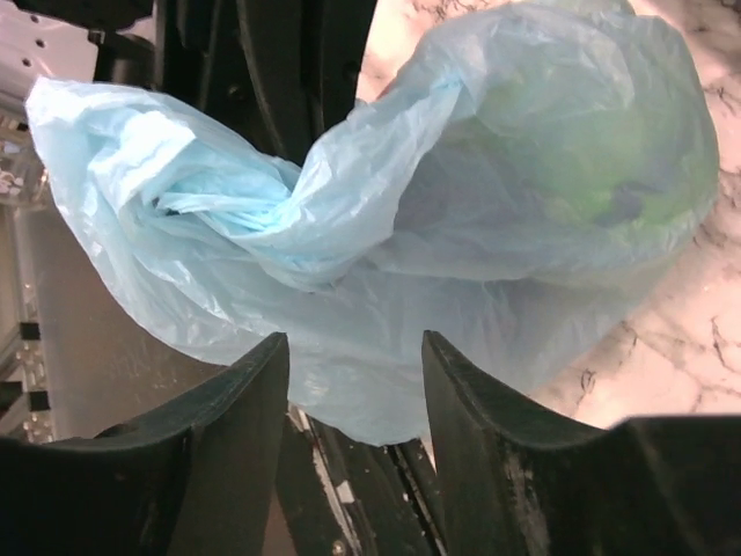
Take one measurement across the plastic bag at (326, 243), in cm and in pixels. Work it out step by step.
Physical span ~ 28.3 cm
Endpoints: (103, 278), (716, 182)
Span in pixels = sqrt((716 - 103)**2 + (278 - 182)**2) = 620 px
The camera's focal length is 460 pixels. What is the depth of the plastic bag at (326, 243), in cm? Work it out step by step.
Depth = focal length * physical span / span in pixels = 460 * 28.3 / 620 = 21.0 cm
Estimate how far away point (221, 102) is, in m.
0.173
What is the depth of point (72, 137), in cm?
14.4
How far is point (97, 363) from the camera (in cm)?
59.7
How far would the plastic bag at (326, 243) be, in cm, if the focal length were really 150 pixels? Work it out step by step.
Depth = focal length * physical span / span in pixels = 150 * 28.3 / 620 = 6.8 cm
